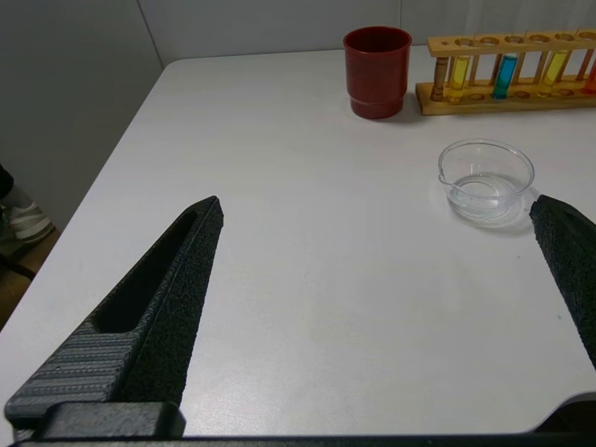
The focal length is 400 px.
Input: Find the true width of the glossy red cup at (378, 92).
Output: Approximately 2.9 in.
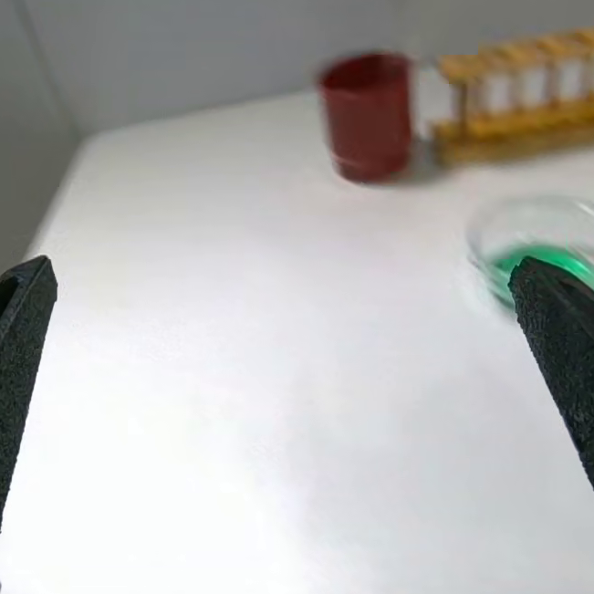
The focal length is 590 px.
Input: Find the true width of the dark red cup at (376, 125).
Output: Approximately 2.7 in.
